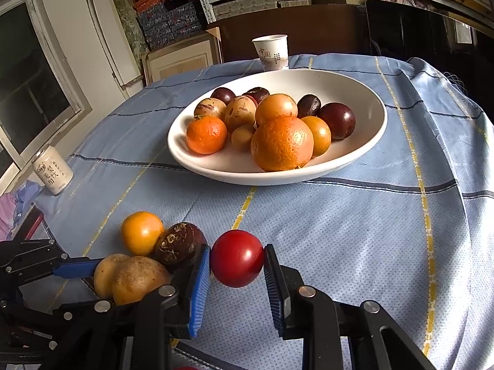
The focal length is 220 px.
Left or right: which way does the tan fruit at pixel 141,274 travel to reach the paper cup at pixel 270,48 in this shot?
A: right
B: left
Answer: A
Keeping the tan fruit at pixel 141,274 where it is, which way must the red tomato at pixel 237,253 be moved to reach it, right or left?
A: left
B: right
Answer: A
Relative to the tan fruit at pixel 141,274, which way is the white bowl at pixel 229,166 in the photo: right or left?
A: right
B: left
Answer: A
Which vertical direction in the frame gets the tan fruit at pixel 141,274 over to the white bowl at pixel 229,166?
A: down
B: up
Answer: B
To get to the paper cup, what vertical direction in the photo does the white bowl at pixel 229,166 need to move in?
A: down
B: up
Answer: B
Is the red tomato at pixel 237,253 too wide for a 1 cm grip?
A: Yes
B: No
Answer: A
